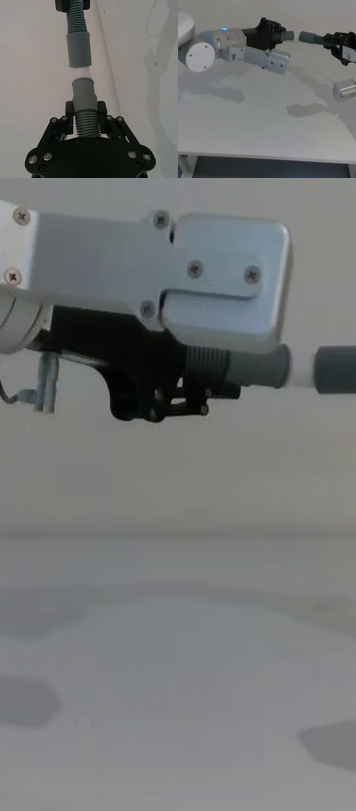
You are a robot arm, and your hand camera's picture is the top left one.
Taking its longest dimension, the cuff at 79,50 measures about 4 centimetres.
